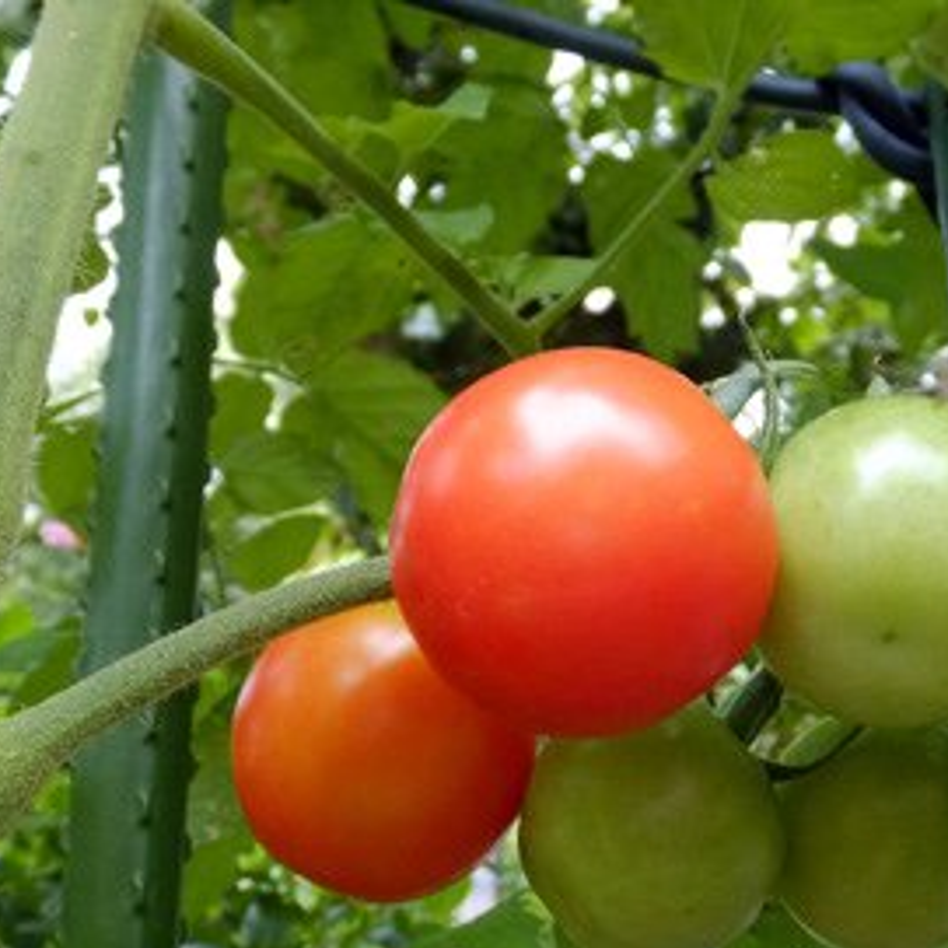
* **Distance (the plant stem at (x=155, y=676), the green tomato at (x=907, y=561)):** 67 mm
* **the plant stem at (x=155, y=676) distance from viewpoint:** 236 mm
* **the cluster of tomatoes at (x=802, y=571) depth value:** 256 mm
* **depth of the red tomato at (x=582, y=543):** 245 mm
